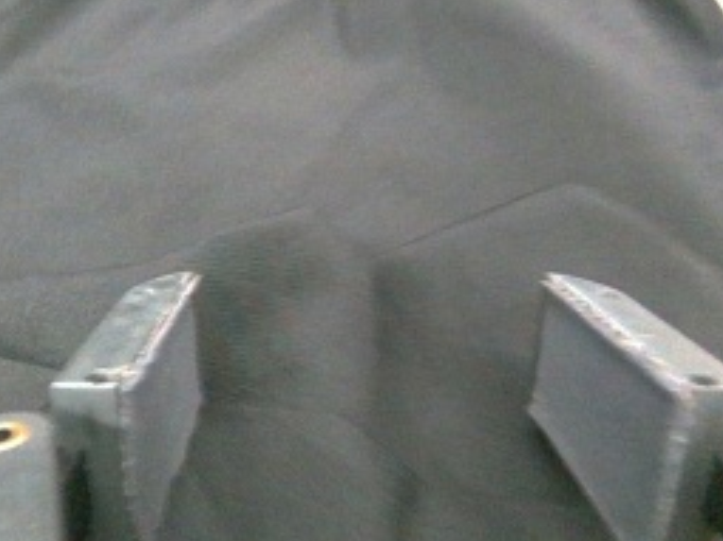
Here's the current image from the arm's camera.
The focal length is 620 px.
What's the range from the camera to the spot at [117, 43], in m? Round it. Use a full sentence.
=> The z-distance from the camera to the spot at [117, 43] is 0.19 m.
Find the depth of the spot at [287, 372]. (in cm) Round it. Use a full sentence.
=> The spot at [287, 372] lies at roughly 13 cm from the camera.
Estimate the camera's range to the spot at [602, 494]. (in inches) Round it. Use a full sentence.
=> The z-distance from the camera to the spot at [602, 494] is 4 in.
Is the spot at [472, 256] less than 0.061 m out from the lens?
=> no
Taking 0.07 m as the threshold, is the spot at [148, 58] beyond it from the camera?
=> yes
